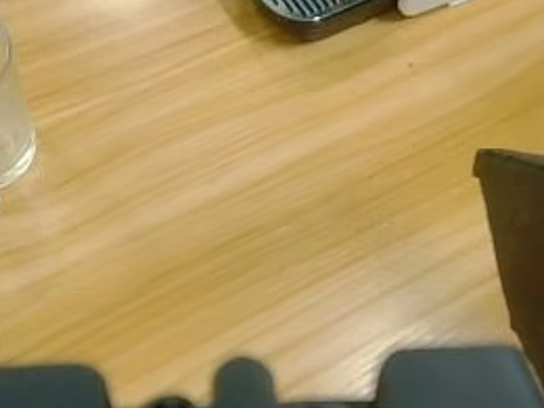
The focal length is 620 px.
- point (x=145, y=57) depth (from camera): 404 millimeters
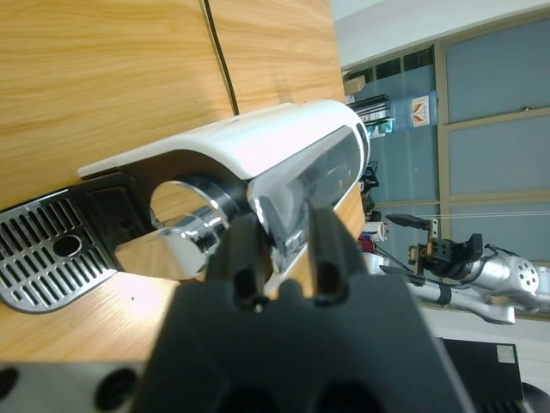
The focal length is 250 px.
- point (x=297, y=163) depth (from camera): 144 millimeters
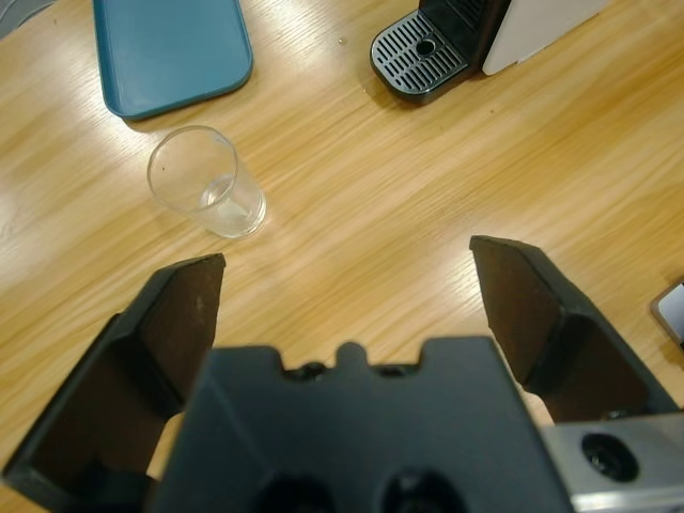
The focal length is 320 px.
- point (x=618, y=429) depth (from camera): 48 millimeters
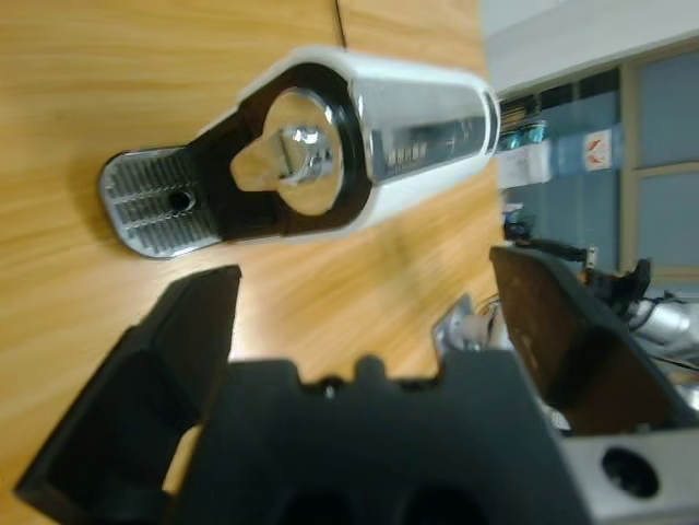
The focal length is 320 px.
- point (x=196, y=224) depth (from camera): 281 millimeters
